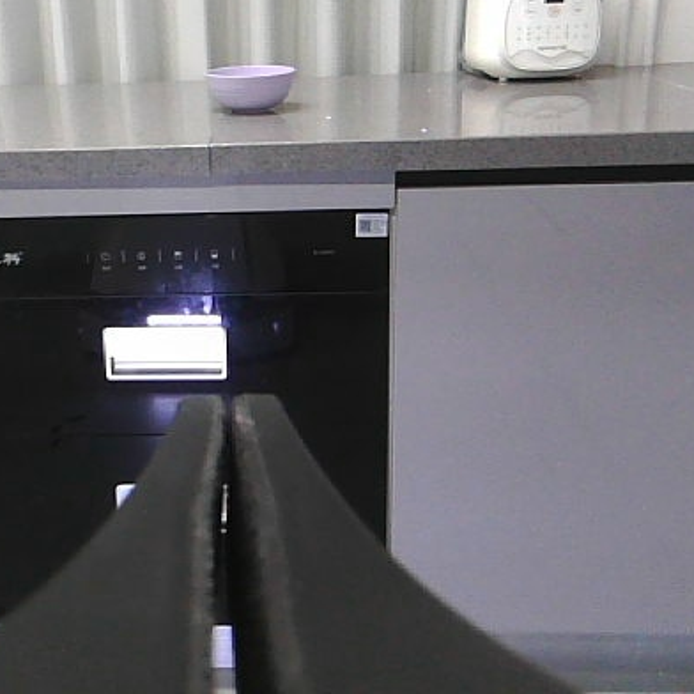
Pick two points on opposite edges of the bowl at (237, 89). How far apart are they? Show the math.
Actual size ≈ 11.3 cm
Edges: (209, 89), (289, 89)
Size in the image = 289 - 209 = 80 px
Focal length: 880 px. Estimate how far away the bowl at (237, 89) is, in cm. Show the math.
Depth = focal length * actual size / size in the image = 880 * 11.3 / 80 = 124.3 cm
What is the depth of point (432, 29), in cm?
165.6
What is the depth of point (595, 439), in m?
1.151
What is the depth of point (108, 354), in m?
1.158
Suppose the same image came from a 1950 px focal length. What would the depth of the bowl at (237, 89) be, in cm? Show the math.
Depth = focal length * actual size / size in the image = 1950 * 11.3 / 80 = 275.4 cm
